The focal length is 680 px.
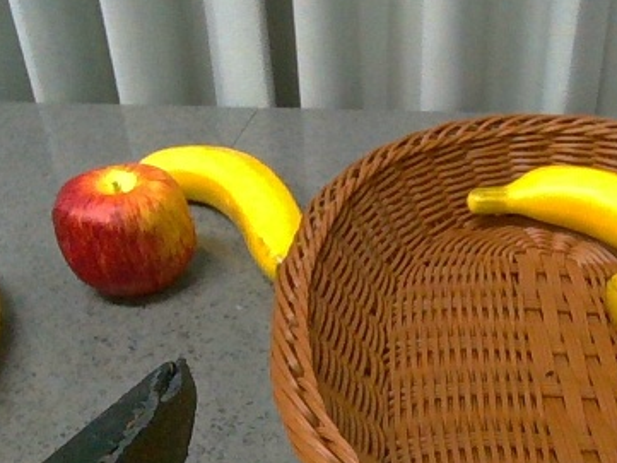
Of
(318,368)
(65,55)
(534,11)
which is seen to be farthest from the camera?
(65,55)

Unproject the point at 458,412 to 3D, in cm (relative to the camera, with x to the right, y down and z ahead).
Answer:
(6.4, 7.7, 28.4)

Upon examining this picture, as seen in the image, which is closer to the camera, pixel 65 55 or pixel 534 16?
pixel 534 16

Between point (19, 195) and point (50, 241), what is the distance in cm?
8.1

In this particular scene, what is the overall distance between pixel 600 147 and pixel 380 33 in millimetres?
290

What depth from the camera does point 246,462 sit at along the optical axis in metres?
0.285

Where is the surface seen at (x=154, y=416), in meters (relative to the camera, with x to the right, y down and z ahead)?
(-0.019, 0.023, 0.089)

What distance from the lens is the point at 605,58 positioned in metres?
0.610

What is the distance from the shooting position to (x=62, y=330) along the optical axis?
371 millimetres

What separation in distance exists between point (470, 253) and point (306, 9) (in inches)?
12.26

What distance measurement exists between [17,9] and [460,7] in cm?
39.4

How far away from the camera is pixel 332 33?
61.3 cm

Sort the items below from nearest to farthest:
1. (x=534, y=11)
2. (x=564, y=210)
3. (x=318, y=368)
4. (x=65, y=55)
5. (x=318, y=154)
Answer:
1. (x=318, y=368)
2. (x=564, y=210)
3. (x=318, y=154)
4. (x=534, y=11)
5. (x=65, y=55)

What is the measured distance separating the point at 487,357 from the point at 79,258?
0.214 metres

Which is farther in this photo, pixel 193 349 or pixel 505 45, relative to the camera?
pixel 505 45

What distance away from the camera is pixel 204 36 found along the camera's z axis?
0.662 meters

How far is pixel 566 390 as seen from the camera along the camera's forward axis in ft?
0.949

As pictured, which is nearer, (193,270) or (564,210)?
(564,210)

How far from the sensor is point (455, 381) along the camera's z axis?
0.981ft

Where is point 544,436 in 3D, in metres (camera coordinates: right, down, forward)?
(0.096, 0.084, 0.269)

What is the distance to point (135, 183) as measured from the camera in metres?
0.375

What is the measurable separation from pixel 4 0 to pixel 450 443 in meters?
0.601

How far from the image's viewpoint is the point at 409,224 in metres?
0.388
